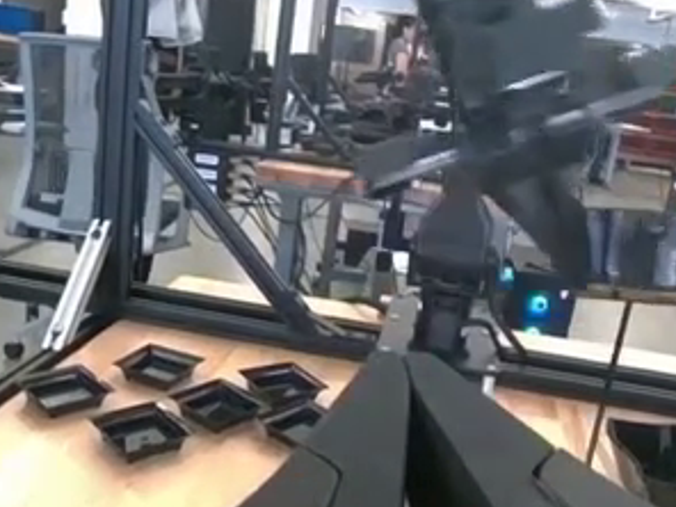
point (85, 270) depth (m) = 0.73
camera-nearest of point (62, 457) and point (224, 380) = point (62, 457)
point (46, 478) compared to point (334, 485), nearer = point (334, 485)
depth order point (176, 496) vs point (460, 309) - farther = point (460, 309)
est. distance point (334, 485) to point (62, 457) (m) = 0.51
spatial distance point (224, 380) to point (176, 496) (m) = 0.17
